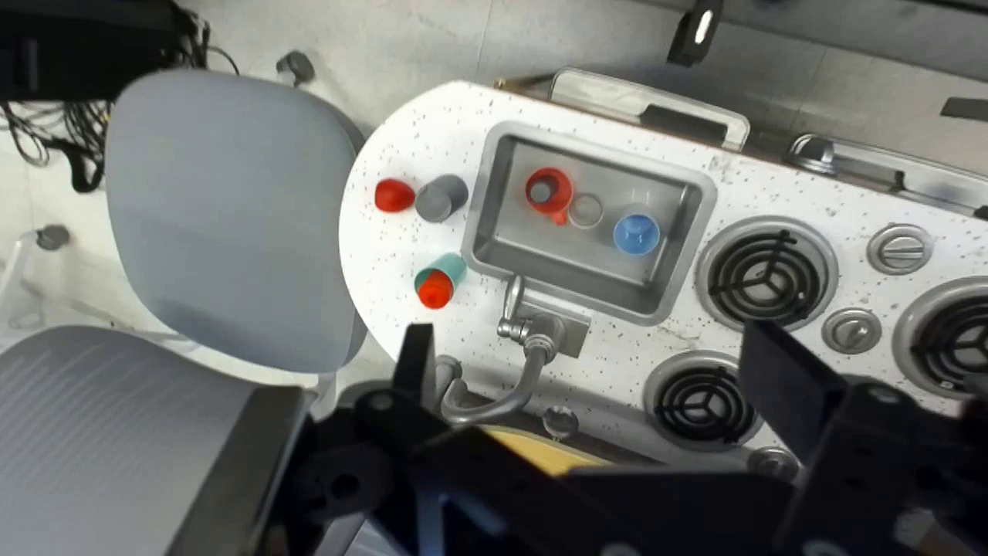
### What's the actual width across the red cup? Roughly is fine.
Around 5 centimetres, I'd say.

